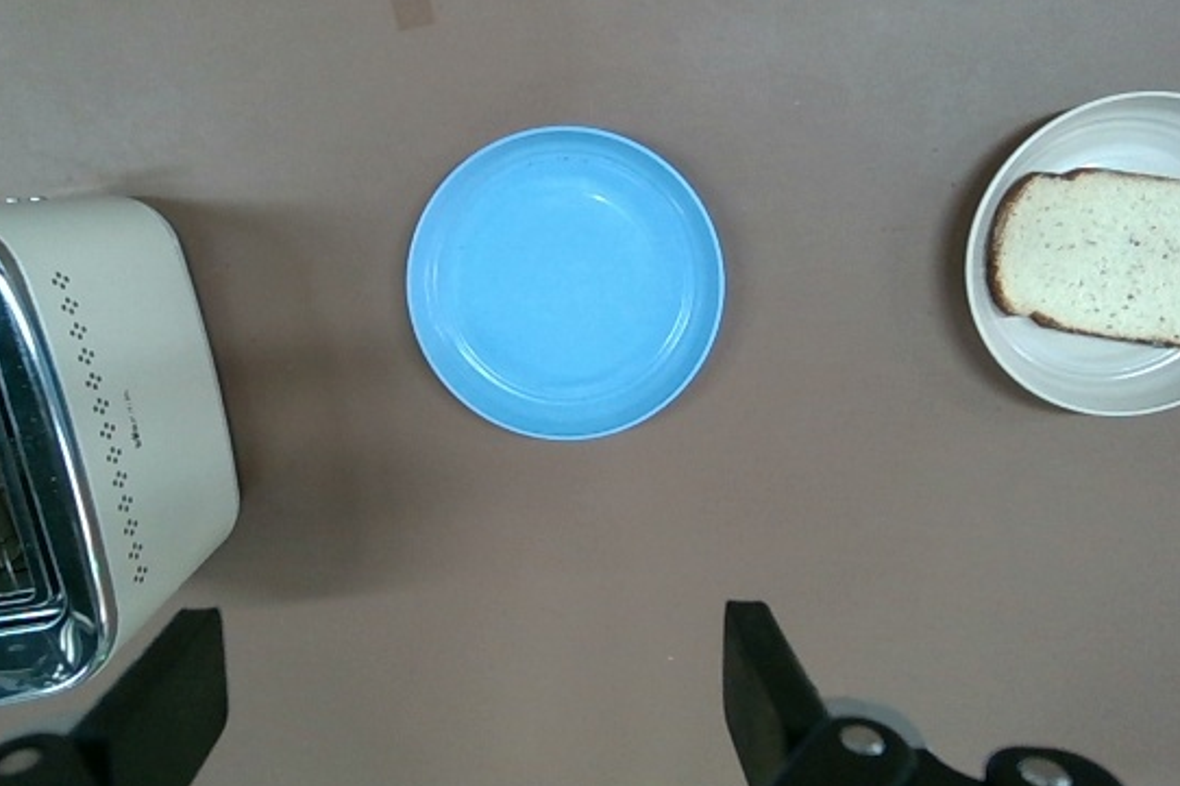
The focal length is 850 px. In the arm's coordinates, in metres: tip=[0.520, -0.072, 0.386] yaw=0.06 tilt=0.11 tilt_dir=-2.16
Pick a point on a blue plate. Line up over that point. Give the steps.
Blue plate: at (567, 271)
Spot straight below the gripper: (557, 294)
Error right in the image ≈ 0.007 m
Error up in the image ≈ 0.015 m
Image right, in the arm's axes = (cos(yaw), sin(yaw)) = (cos(0.06), sin(0.06)) = (0.998, 0.060)
Image up, in the arm's axes = (-sin(yaw), cos(yaw)) = (-0.060, 0.998)
Move = error right × image right + error up × image up = 0.007 × (0.998, 0.060) + 0.015 × (-0.060, 0.998) = (0.006, 0.015) m
Goal = tip + move = (0.520, -0.072) + (0.006, 0.015) = (0.526, -0.057) m
Length of the move = √(0.006² + 0.015²) = 0.016 m
Lined up before moving (within 0.02 m)? 0.016 < 0.02, so yes
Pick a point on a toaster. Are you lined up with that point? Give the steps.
Toaster: at (27, 336)
Spot straight below the gripper: (557, 294)
Error right in the image ≈ -0.240 m
Error up in the image ≈ 0.011 m (as if seen from straight overhead; perspective puts the point's pixel below the landing spot)
Image right, in the arm's axes = (cos(yaw), sin(yaw)) = (cos(0.06), sin(0.06)) = (0.998, 0.060)
Image up, in the arm's axes = (-sin(yaw), cos(yaw)) = (-0.060, 0.998)
Move = error right × image right + error up × image up = -0.240 × (0.998, 0.060) + 0.011 × (-0.060, 0.998) = (-0.240, -0.003) m
Goal = tip + move = (0.520, -0.072) + (-0.240, -0.003) = (0.280, -0.075) m
Length of the move = √((-0.240)² + (-0.003)²) = 0.240 m
Lined up (within 0.02 m)? 0.240 ≥ 0.02, so no
